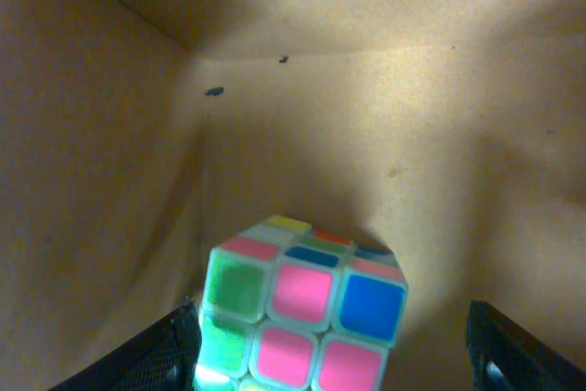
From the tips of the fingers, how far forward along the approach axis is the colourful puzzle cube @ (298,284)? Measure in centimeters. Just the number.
0.7
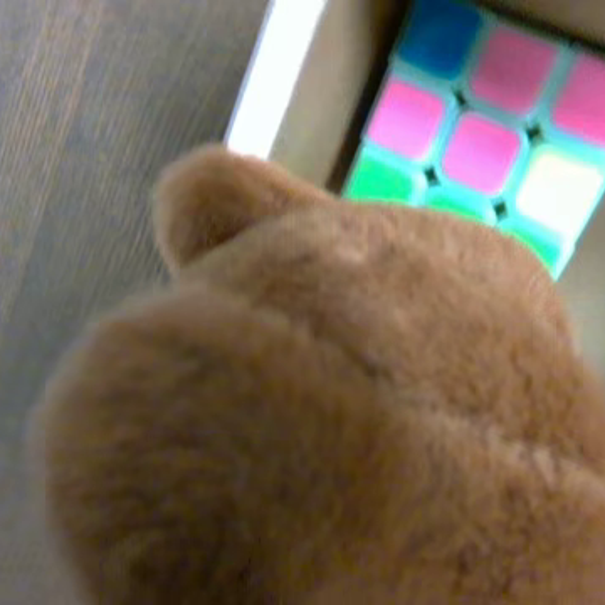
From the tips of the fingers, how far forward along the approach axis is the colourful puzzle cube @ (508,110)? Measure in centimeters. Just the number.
6.2
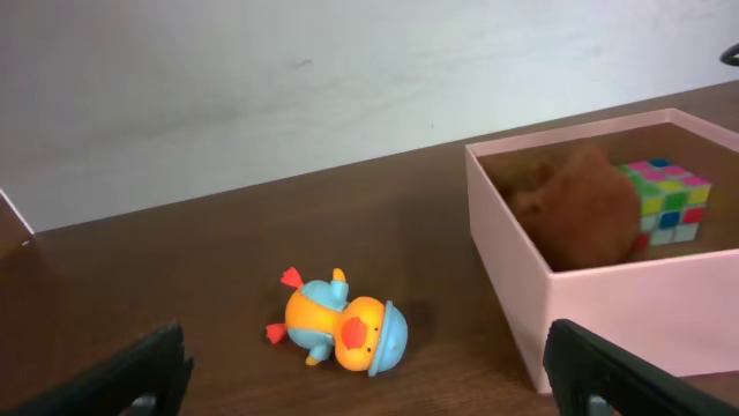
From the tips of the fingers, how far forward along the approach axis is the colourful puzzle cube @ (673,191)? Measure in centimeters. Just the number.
20.8
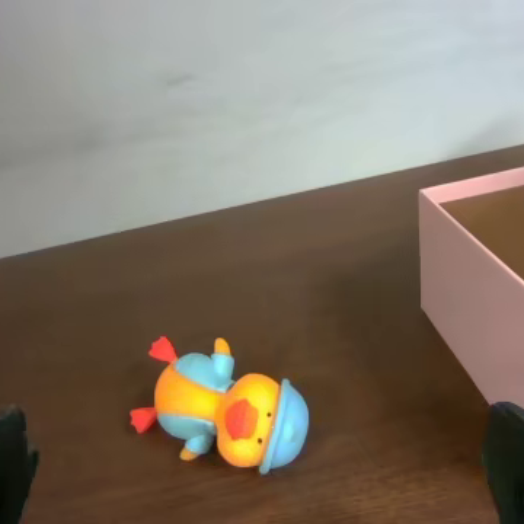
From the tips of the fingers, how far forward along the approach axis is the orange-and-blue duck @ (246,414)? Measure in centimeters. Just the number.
13.3
